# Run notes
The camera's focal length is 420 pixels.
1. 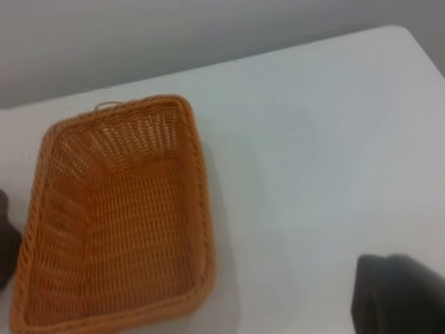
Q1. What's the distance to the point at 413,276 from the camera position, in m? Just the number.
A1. 0.108

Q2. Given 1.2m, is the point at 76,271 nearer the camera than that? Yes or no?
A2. Yes.

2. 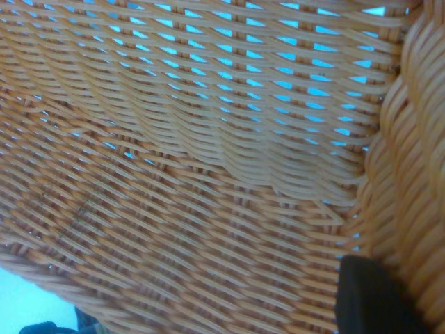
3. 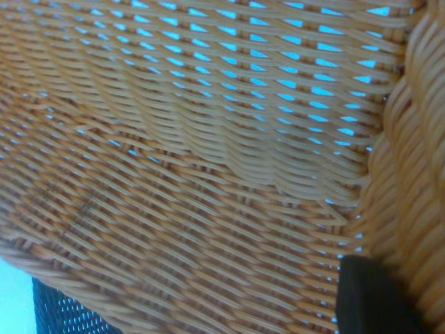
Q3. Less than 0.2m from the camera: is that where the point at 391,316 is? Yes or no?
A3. Yes.

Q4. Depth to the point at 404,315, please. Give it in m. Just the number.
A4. 0.087

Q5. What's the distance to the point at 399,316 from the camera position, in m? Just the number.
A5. 0.087

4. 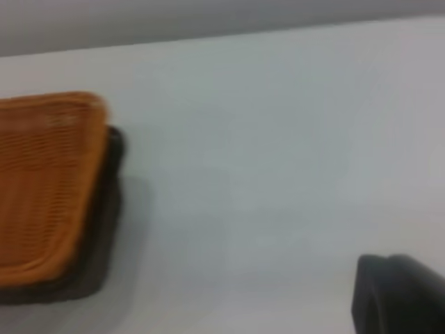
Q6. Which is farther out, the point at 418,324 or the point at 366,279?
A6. point at 366,279

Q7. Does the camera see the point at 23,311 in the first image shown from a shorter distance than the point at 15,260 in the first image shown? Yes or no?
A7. Yes.

